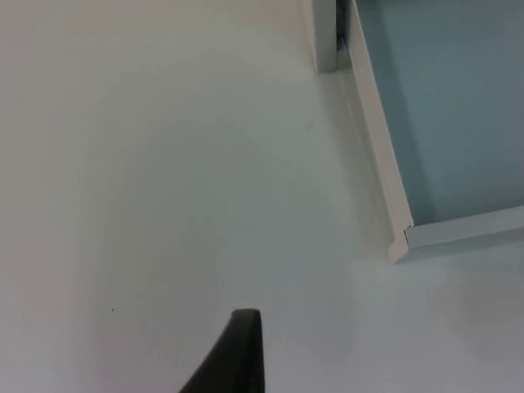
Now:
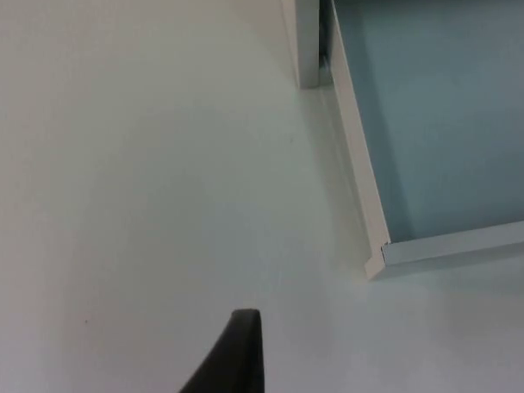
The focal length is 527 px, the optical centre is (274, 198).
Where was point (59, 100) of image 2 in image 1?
[79, 92]
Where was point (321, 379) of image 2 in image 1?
[346, 363]
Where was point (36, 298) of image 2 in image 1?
[64, 288]
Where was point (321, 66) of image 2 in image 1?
[338, 49]
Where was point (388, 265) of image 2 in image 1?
[411, 248]
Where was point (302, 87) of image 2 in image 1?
[320, 71]
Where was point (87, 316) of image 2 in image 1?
[113, 304]
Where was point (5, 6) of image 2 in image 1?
[23, 0]
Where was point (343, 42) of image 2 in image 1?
[361, 23]
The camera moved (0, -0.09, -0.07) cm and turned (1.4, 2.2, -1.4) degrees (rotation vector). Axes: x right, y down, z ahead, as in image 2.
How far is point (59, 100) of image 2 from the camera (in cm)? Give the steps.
Same point in image 1: (79, 92)
Lens distortion: small
Without the rotation = (79, 92) rotated by (-1.4, -2.2, 1.4) degrees = (59, 99)
Shift in y = 99 − 100 = -1 px, too small to triangulate
Depth by eye ≈ 42.9 cm
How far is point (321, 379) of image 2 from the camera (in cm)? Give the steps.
Same point in image 1: (346, 363)
Lens distortion: small
Without the rotation = (346, 363) rotated by (-1.4, -2.2, 1.4) degrees = (322, 378)
Shift in x = 322 − 321 = 1 px, too small to triangulate
Depth by eye ≈ 33.1 cm
